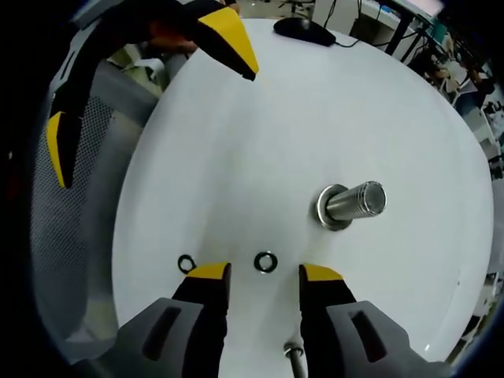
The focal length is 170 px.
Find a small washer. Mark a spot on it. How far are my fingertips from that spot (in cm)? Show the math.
Where the fingertips would meet: at (262, 269), depth ≈ 12.5 cm
Small washer: at (265, 262), depth ≈ 12.8 cm
Ahead = object depth - fingertip depth = 12.8 - 12.5 = 0.3 cm
Right of the fingertips ≈ 0.3 cm
Down from the fingertips ≈ -0.5 cm
Distance = sqrt(ahead^2 + right^2 + down^2) = sqrt(0.3^2 + 0.3^2 + (-0.5)^2) = 0.7 cm
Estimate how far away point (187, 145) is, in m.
0.152
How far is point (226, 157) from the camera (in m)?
0.147
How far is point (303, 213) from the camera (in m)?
0.135
